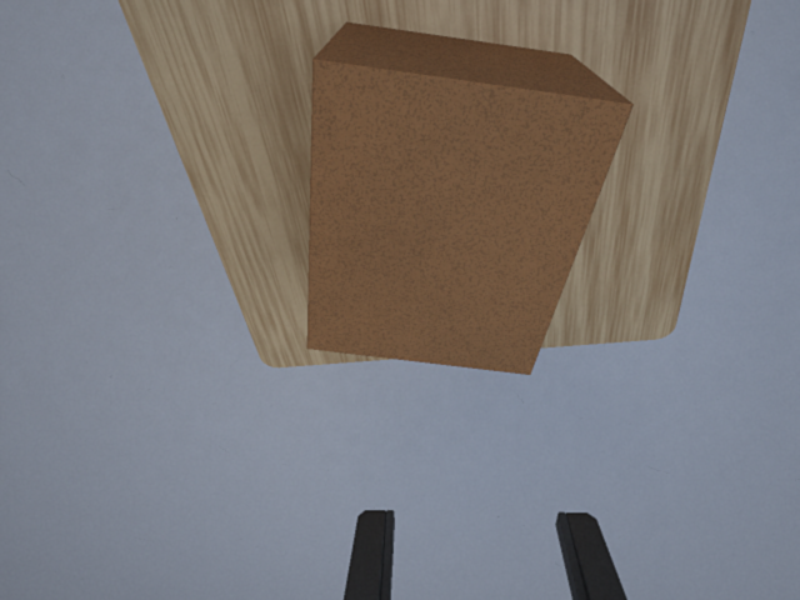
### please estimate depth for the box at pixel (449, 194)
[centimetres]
19.9 cm

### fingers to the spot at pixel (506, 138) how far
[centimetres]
13.1 cm

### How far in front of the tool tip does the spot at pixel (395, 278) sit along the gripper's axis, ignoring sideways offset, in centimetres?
12.0 cm

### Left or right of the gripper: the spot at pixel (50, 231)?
Left

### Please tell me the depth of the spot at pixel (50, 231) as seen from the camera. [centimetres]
32.7 cm

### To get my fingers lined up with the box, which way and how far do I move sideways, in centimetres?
Left by 0.3 cm

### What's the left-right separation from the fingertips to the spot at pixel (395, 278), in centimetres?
Left by 2.4 cm

